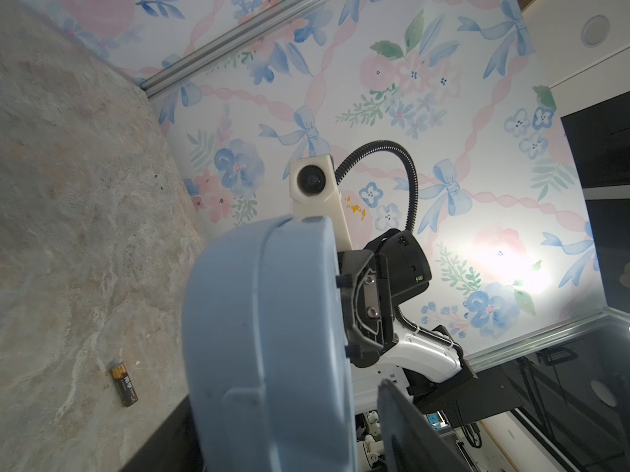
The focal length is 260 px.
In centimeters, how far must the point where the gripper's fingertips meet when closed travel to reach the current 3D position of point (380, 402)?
3.1

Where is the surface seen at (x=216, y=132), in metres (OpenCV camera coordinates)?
(-0.285, -0.278, 0.743)

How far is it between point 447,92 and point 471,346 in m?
0.65

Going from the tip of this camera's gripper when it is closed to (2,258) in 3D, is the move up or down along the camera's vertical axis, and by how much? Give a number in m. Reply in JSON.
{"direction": "up", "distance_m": 0.032}

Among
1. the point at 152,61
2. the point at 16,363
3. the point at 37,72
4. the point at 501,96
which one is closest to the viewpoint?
the point at 16,363

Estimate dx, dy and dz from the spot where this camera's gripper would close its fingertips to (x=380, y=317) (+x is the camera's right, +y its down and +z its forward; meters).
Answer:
(0.054, 0.004, 0.101)

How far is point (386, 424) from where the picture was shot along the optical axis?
0.09 m

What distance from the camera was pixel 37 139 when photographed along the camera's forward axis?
0.32m

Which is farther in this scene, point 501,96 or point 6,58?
point 501,96

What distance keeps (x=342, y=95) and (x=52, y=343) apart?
0.74 metres

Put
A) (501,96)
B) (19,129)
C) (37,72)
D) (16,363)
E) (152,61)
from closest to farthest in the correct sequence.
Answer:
1. (16,363)
2. (19,129)
3. (37,72)
4. (152,61)
5. (501,96)

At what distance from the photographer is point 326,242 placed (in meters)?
0.09

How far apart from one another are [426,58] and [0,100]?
827mm

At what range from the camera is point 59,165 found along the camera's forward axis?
1.116 feet

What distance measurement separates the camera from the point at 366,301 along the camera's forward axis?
17.9 centimetres

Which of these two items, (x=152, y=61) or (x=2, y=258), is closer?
(x=2, y=258)

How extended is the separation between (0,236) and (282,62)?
2.254 ft

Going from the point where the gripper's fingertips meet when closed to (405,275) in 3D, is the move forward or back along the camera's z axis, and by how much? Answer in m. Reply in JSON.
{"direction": "forward", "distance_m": 0.175}

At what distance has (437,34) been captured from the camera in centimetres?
70.0

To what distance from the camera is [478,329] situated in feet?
2.53

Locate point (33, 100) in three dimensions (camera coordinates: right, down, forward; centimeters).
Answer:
(-38.9, -17.7, 33.9)

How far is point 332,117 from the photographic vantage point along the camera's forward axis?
729 millimetres

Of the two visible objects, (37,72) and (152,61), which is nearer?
(37,72)

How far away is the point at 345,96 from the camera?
2.373 ft

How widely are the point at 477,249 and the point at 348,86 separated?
0.54 m

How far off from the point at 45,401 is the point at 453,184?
84.5 cm

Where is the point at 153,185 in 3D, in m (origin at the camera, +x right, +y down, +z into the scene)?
(-0.349, -0.102, 0.545)
